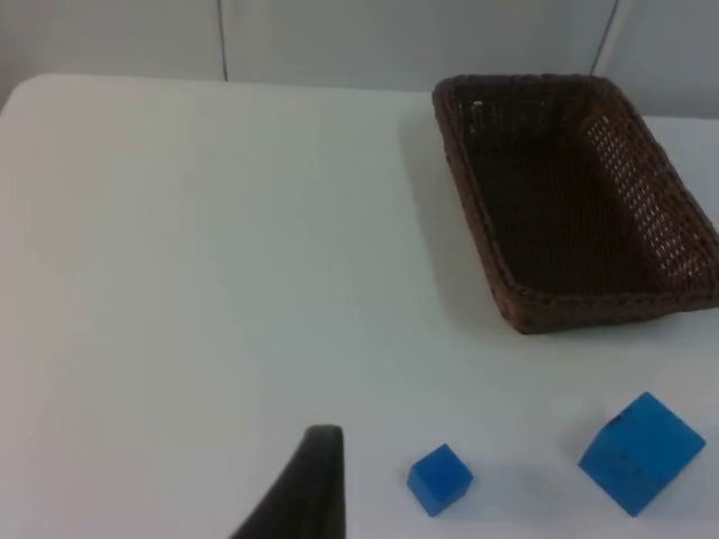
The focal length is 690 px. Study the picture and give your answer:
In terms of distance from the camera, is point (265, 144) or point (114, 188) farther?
point (265, 144)

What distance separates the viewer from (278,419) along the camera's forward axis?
48.4cm

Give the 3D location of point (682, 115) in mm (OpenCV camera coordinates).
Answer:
(370, -194, 808)

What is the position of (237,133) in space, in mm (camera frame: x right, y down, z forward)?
(-126, -149, 692)

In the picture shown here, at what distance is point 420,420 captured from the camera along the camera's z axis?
493 mm

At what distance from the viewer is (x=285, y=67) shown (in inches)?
29.10

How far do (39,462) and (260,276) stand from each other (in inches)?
8.29

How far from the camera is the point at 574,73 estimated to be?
76.0 cm

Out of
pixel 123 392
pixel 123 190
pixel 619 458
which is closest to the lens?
pixel 619 458

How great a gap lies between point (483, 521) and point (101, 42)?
23.24 inches

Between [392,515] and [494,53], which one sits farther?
[494,53]

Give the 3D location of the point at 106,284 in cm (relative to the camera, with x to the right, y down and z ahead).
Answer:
(-20.5, 0.2, 55.1)

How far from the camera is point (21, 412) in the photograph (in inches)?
18.60

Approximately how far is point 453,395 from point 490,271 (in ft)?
0.322

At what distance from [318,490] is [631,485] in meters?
0.415

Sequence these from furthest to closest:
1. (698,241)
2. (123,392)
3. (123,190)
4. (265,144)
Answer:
(265,144)
(123,190)
(698,241)
(123,392)

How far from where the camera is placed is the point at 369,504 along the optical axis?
449 mm

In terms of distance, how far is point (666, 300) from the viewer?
508 mm

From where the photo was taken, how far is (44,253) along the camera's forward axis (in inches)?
22.38

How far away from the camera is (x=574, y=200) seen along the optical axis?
65.7 cm

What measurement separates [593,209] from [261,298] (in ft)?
1.063

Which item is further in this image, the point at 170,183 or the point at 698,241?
the point at 170,183

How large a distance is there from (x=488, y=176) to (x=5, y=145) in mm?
458
